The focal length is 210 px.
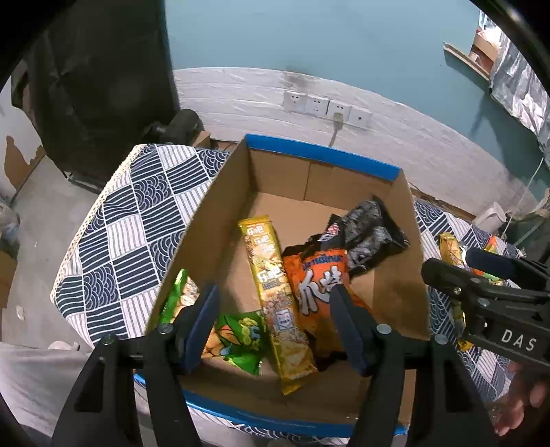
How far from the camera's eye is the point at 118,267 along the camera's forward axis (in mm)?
269

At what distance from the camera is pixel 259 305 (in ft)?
0.84

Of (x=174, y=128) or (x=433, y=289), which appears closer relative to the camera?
(x=433, y=289)

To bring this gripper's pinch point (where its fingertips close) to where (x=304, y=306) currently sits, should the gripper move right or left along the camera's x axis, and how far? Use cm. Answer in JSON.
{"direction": "right", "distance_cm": 3.0}

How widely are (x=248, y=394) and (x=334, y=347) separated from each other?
11.6 cm

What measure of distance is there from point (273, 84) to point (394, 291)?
0.78m

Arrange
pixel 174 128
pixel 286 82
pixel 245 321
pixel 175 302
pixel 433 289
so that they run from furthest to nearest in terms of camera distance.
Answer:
pixel 174 128
pixel 286 82
pixel 433 289
pixel 245 321
pixel 175 302

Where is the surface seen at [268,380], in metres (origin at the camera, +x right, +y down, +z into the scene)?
(-0.006, 0.173, 0.202)

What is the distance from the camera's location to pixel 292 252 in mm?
257

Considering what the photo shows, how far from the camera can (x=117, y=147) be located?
587 millimetres

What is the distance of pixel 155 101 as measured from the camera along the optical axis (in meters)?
0.66

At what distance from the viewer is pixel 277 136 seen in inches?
33.90

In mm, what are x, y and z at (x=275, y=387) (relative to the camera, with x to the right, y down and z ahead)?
(1, 181, 198)

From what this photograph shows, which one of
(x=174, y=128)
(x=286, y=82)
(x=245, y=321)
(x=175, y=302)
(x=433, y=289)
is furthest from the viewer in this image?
(x=174, y=128)

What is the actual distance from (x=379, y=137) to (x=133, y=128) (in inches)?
38.55

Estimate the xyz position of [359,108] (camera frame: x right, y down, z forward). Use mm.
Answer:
(320, -461, 643)

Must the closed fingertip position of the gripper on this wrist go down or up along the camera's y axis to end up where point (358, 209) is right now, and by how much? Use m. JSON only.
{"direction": "up", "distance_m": 0.064}

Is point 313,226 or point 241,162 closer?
point 241,162

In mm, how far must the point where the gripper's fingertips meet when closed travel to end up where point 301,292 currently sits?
83

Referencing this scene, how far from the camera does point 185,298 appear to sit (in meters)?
0.17

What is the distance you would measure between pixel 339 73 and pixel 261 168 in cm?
56.9

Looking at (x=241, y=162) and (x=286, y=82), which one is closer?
(x=241, y=162)

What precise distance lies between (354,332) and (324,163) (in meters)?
0.24

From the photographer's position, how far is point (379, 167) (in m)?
0.25

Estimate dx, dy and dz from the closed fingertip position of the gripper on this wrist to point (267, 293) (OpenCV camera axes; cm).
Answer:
(-0.7, 3.4, 10.1)

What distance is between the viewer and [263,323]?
217 millimetres

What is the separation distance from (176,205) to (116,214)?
12.4 cm
